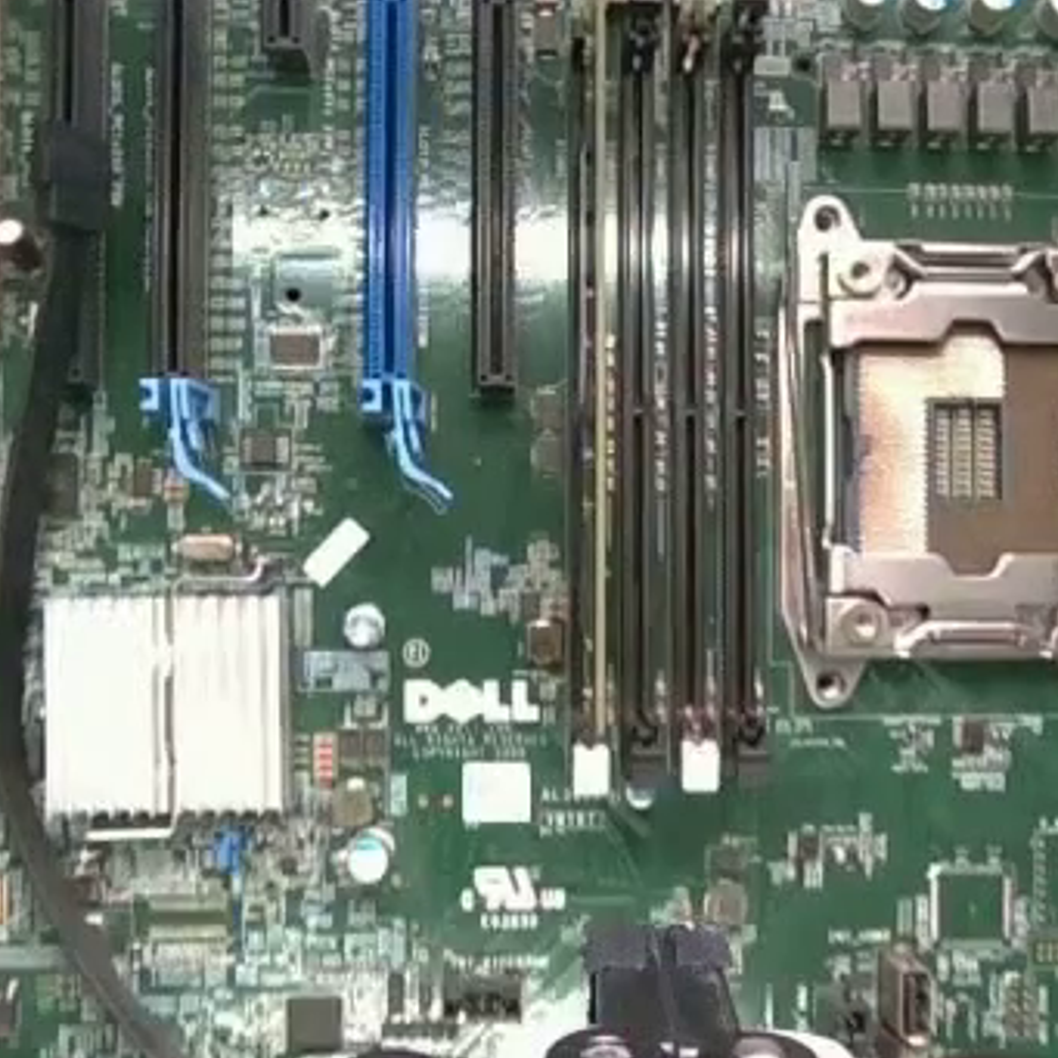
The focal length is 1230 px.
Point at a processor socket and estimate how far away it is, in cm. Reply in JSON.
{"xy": [963, 414], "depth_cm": 24.7}
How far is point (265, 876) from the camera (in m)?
0.238
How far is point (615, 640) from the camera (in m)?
0.241
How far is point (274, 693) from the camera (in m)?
0.233
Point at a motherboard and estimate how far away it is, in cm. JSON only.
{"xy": [721, 420], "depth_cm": 24.5}
